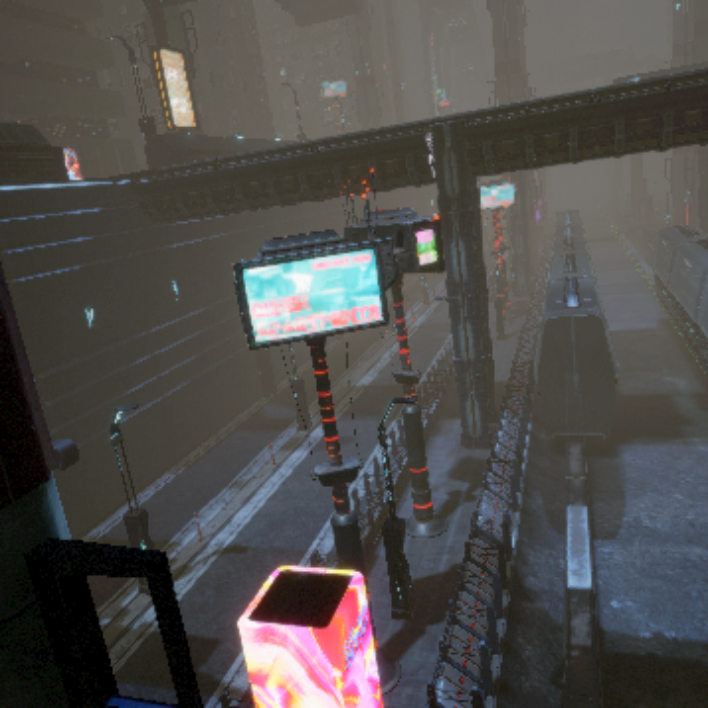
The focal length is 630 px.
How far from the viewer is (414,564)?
17.7 m

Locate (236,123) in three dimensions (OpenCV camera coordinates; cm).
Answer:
(-1025, -1983, 5463)

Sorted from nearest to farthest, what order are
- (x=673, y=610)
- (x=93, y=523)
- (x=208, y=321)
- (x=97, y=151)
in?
1. (x=673, y=610)
2. (x=93, y=523)
3. (x=208, y=321)
4. (x=97, y=151)

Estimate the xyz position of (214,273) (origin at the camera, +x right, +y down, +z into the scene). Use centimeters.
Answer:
(-700, -397, 3139)

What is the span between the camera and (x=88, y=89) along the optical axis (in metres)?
38.5

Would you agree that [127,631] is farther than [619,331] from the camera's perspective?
No

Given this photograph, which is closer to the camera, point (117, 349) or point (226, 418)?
point (117, 349)

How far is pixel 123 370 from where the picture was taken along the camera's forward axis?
24.3 meters

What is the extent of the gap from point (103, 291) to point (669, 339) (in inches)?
1277

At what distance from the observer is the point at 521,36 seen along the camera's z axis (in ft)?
213

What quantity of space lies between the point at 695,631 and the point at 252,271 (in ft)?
44.8

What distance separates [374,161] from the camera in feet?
72.8

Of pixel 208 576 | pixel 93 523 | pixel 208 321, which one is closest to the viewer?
pixel 208 576

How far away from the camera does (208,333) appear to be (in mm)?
30189

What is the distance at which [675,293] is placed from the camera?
118 ft

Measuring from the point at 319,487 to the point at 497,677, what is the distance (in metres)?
10.9

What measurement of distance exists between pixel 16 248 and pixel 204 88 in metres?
37.5

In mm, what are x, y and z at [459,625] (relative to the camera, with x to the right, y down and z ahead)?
(2322, 6041, 14011)

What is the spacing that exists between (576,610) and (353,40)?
222ft

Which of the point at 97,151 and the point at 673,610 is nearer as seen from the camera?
the point at 673,610

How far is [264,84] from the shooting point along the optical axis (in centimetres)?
5982

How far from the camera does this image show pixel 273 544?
19.7m

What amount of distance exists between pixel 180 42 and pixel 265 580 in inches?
1171
